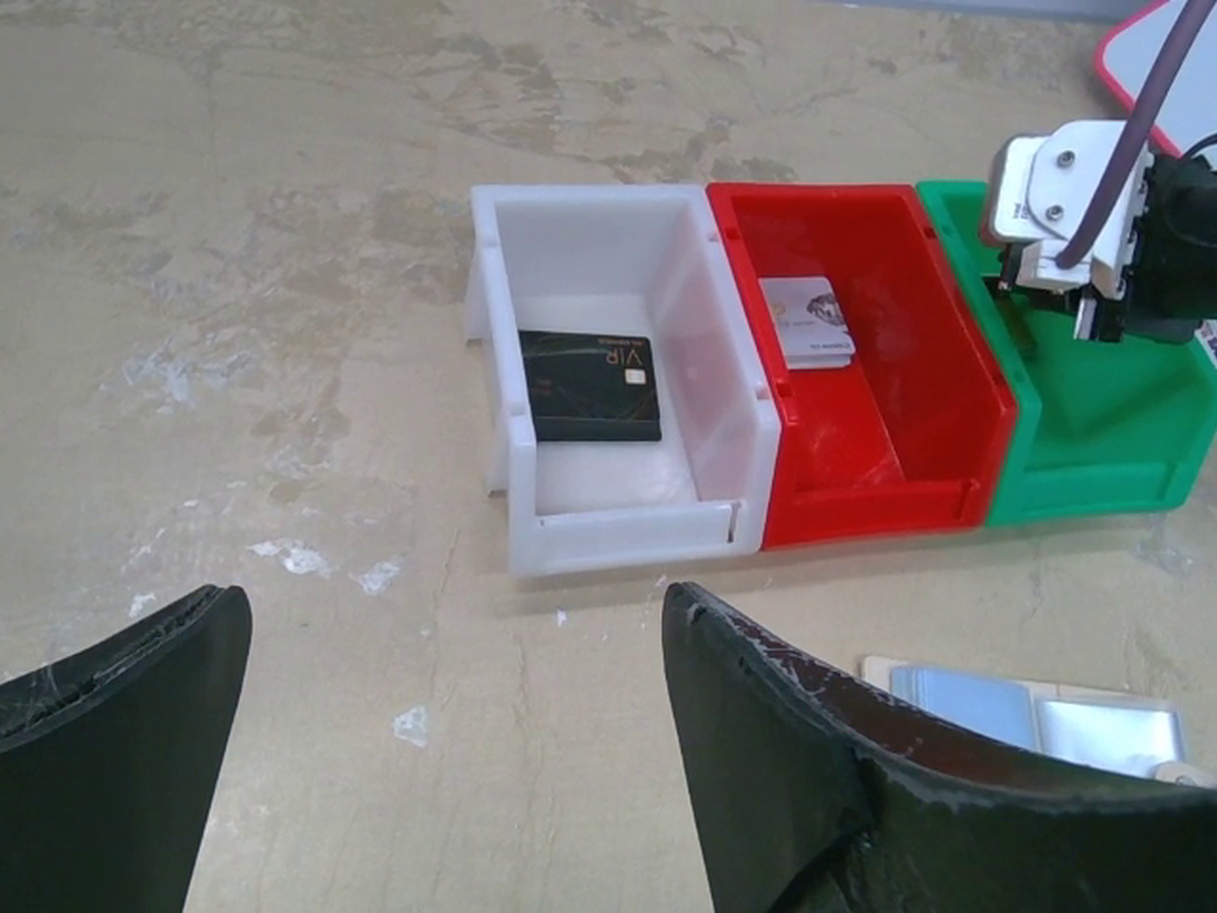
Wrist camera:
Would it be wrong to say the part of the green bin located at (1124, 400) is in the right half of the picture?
no
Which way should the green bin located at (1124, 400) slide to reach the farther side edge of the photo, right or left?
left
